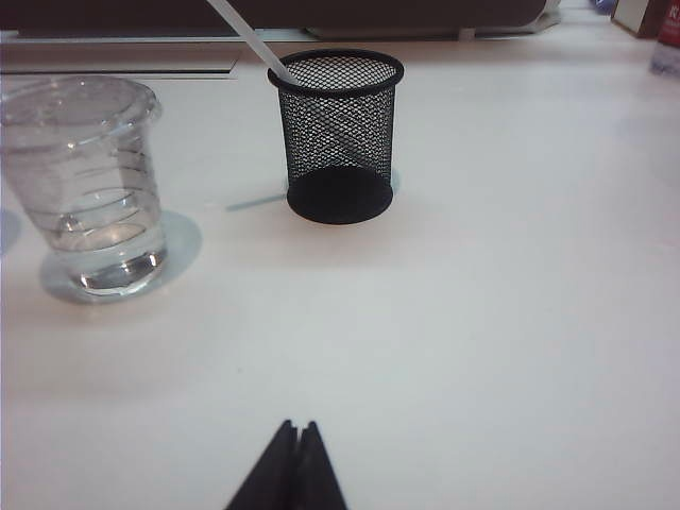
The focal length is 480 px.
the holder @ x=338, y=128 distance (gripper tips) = 25.9 cm.
